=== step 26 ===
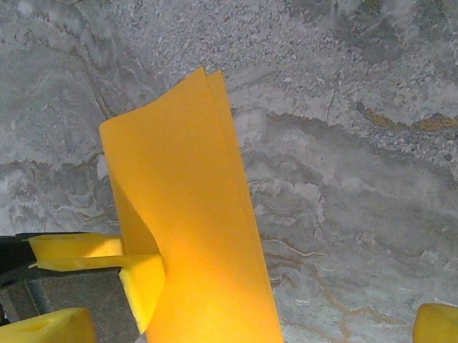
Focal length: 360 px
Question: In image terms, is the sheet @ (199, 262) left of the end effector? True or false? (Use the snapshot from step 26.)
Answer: true

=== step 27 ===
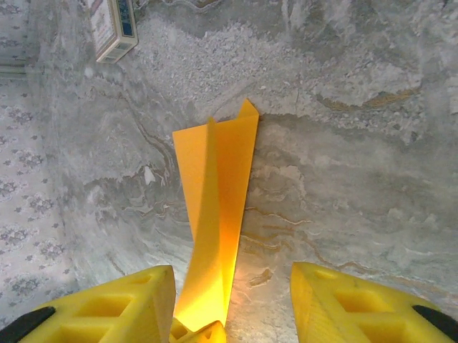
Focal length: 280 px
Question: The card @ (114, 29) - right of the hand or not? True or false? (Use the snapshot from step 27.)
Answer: false

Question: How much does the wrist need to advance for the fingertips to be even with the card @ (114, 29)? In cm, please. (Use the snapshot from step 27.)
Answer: 18.8 cm

